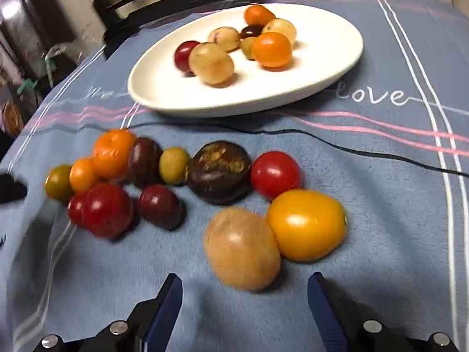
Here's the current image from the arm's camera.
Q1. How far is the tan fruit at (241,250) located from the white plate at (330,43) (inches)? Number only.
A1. 9.6

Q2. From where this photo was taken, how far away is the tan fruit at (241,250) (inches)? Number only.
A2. 4.3

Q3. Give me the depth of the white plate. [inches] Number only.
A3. 8.4

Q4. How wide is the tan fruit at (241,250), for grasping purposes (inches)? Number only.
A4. 1.3

